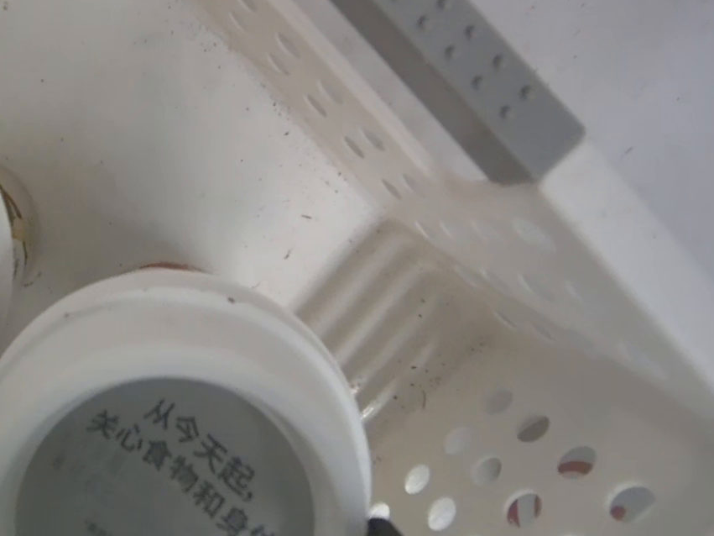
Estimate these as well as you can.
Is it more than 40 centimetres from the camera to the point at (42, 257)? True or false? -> false
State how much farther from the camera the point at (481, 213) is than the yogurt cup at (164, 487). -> roughly 4.4 centimetres
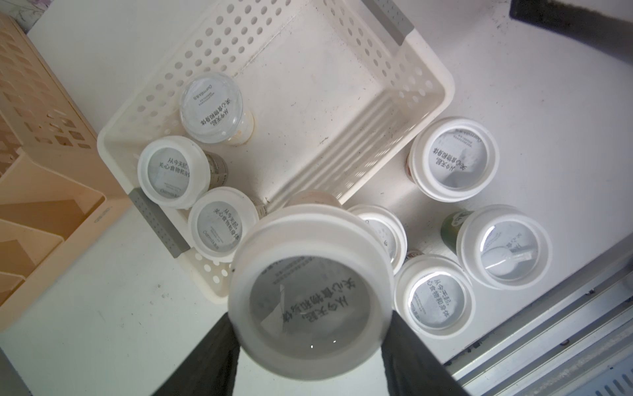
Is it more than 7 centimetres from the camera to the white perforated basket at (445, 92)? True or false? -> true
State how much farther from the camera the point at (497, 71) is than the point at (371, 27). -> roughly 3.4 centimetres
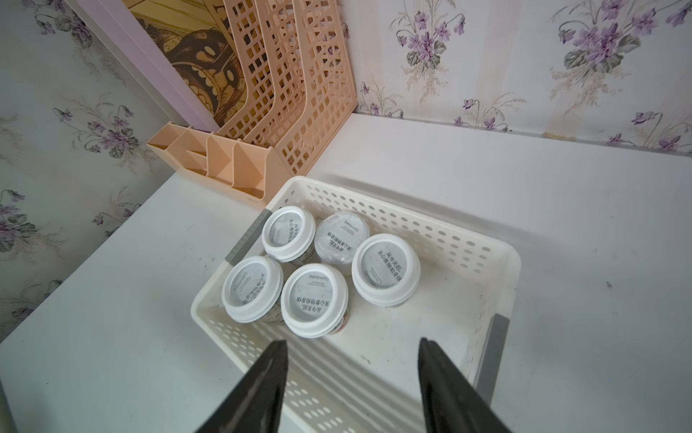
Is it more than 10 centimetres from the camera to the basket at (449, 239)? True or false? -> true
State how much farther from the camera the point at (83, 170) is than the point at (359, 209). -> roughly 17.3 centimetres
